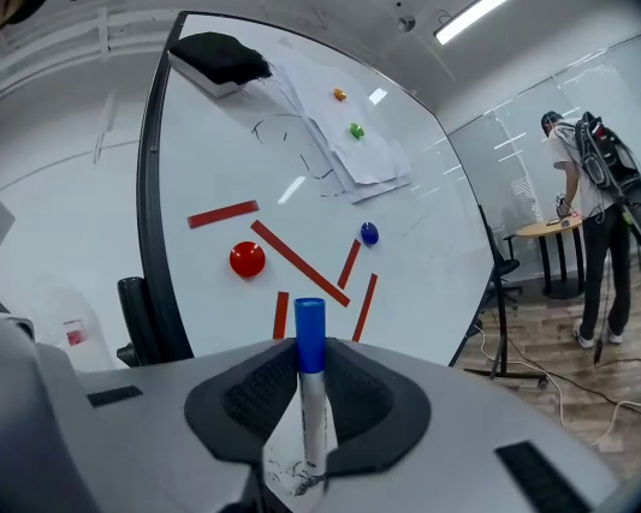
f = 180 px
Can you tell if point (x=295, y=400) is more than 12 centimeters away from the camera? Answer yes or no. Yes
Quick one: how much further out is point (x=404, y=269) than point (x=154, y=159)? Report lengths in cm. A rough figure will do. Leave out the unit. 15
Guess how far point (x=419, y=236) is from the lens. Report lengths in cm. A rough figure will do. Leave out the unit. 31
